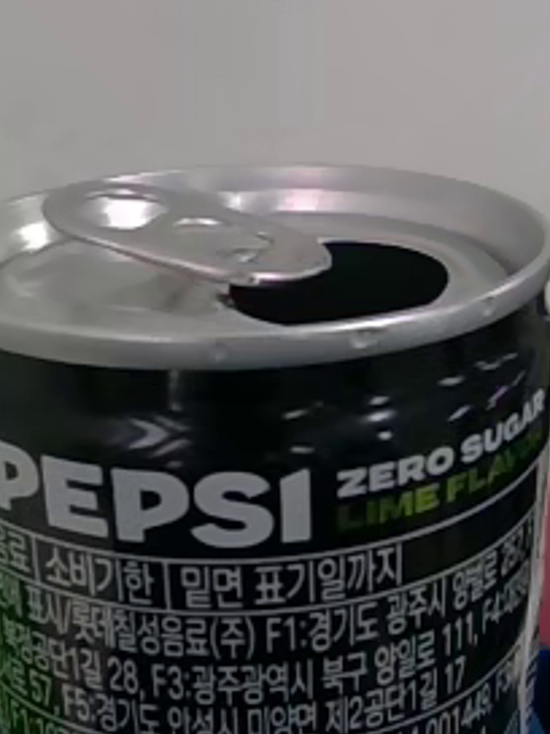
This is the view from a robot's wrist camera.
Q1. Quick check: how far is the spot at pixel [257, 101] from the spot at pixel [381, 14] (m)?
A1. Straight line: 0.07 meters.

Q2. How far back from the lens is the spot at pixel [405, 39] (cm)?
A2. 46 centimeters or so.

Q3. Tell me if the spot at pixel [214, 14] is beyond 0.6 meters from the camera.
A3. no

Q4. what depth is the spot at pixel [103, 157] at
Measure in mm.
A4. The depth is 375 millimeters.

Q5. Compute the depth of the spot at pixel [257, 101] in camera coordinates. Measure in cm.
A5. Roughly 42 centimeters from the viewpoint.

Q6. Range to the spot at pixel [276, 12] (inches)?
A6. It's 15 inches away.

